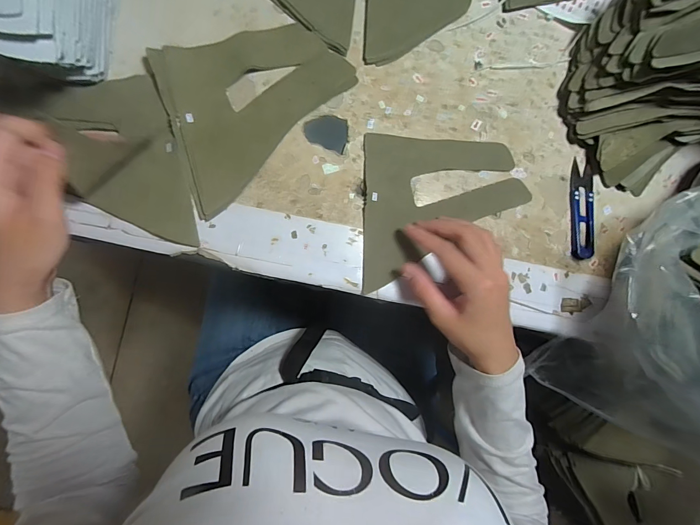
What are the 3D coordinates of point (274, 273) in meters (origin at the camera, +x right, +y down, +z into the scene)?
(-0.070, 0.010, 0.322)

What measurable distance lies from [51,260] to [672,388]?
480mm

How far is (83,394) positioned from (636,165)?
1.812 feet

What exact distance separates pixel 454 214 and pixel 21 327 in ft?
1.169

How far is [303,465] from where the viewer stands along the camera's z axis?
0.690 feet

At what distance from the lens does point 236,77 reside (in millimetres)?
321

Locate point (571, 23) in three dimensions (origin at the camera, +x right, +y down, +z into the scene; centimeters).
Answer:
(22.9, -24.7, 36.0)

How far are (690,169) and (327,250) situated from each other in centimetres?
39.1

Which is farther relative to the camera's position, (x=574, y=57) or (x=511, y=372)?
(x=574, y=57)

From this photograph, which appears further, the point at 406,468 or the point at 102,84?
the point at 102,84

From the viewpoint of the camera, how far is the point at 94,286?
1.080m

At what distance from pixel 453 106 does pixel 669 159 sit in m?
0.234

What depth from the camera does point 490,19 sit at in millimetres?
356

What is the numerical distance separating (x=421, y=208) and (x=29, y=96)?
358 mm

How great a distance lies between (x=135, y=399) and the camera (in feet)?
3.681

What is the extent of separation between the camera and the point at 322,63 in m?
0.332

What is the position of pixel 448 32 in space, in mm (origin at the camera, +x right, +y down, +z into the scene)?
(99, -231, 350)

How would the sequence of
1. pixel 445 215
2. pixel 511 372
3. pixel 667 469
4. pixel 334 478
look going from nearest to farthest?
pixel 334 478, pixel 511 372, pixel 445 215, pixel 667 469

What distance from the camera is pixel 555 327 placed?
34.4 cm

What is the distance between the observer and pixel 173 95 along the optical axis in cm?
30.5

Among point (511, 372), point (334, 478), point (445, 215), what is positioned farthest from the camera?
point (445, 215)

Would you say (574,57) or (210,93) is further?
(574,57)

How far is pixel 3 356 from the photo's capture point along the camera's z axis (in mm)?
241
